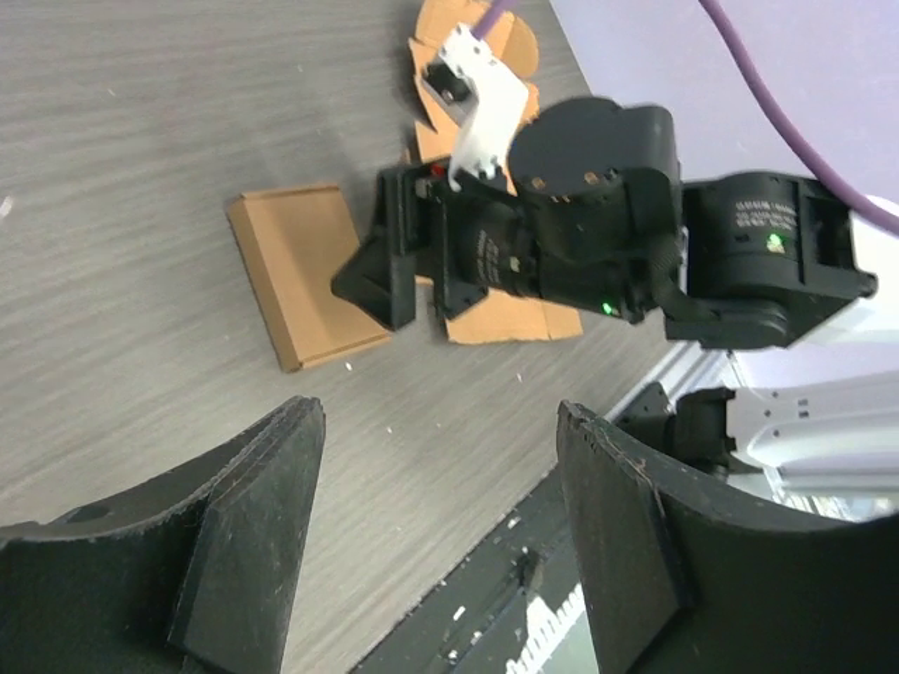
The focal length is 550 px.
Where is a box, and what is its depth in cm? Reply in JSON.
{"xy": [295, 235], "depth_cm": 41.0}
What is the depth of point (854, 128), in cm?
60.3
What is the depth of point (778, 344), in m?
0.26
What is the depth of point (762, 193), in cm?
26.1
